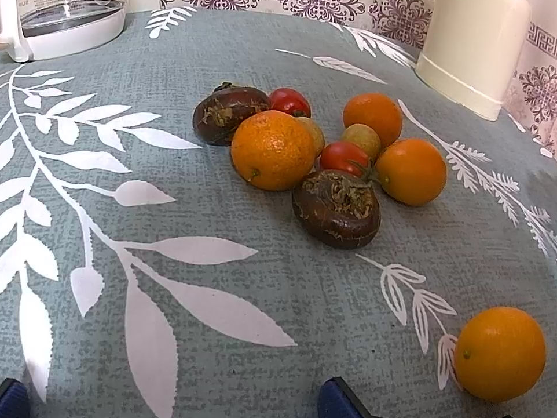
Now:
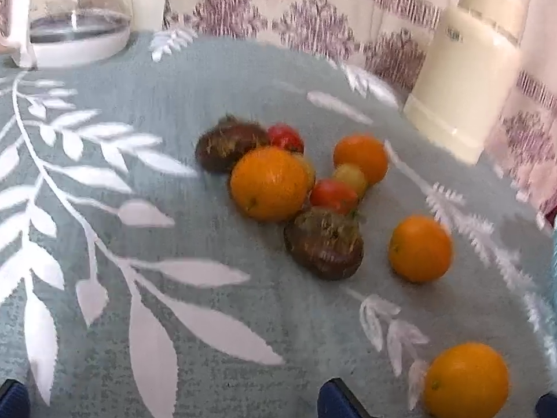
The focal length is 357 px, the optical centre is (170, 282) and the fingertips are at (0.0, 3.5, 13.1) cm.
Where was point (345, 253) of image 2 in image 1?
[360, 219]
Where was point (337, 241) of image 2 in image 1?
[351, 206]
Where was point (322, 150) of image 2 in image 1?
[331, 114]
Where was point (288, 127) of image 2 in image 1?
[292, 92]
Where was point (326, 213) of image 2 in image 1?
[336, 176]
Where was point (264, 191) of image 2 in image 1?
[266, 158]
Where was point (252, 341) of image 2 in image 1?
[259, 322]
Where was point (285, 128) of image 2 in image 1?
[289, 92]
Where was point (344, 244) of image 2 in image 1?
[358, 210]
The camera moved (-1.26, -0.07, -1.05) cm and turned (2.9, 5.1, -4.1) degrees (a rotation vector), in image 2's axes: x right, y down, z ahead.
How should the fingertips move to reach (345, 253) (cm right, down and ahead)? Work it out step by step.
Match in image 1: (360, 219)
Lens distortion: too large to triangulate
Estimated depth ≈ 15.1 cm
Right of the camera ≈ 8.2 cm
Down from the camera ≈ -1.4 cm
Offset = (right, down, depth) - fingertips = (8.2, -1.4, 15.1) - (0.0, 3.5, 13.1) = (8.2, -4.9, 2.0) cm
Is that point where the fingertips would close? no
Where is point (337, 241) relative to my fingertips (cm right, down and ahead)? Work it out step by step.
Match in image 1: (351, 206)
Lens distortion: too large to triangulate
Estimated depth ≈ 15.2 cm
Right of the camera ≈ 7.8 cm
Down from the camera ≈ -1.9 cm
Offset = (right, down, depth) - fingertips = (7.8, -1.9, 15.2) - (0.0, 3.5, 13.1) = (7.8, -5.4, 2.1) cm
Is that point where the fingertips would close? no
